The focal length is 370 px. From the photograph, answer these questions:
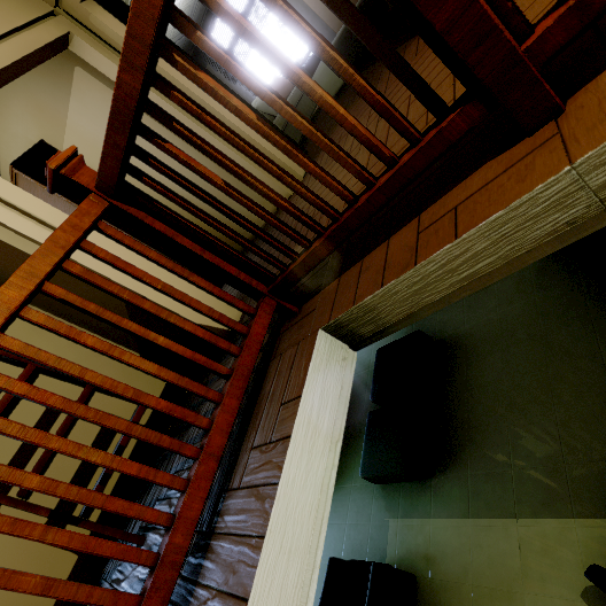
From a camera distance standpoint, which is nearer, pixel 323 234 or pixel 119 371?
pixel 323 234

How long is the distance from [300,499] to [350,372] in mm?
504

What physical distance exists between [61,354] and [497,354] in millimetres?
4388

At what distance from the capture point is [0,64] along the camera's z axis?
105 inches

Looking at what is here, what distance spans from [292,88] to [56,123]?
342 centimetres

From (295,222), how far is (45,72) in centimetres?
279

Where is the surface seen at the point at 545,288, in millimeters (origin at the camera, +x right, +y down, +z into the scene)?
(2893, -164, 4192)

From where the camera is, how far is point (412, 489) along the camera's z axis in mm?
4295

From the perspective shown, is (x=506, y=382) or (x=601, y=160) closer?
(x=601, y=160)

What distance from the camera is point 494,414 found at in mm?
3893

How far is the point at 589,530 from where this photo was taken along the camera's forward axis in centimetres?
266

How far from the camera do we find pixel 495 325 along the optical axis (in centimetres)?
455

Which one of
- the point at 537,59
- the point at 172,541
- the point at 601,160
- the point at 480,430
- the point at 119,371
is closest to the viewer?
the point at 601,160

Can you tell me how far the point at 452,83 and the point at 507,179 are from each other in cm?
93

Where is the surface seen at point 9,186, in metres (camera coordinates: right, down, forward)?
(-1.74, -0.69, 2.36)

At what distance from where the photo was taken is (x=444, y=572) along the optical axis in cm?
344

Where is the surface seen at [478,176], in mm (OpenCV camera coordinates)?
(496, -354, 1024)

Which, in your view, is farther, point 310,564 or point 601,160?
point 310,564

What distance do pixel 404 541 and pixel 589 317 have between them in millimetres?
3166

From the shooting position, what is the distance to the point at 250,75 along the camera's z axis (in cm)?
102

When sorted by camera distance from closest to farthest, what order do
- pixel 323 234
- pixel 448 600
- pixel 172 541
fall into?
pixel 172 541, pixel 323 234, pixel 448 600

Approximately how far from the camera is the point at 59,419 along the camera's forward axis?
2.57m

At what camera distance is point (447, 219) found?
1.04 meters
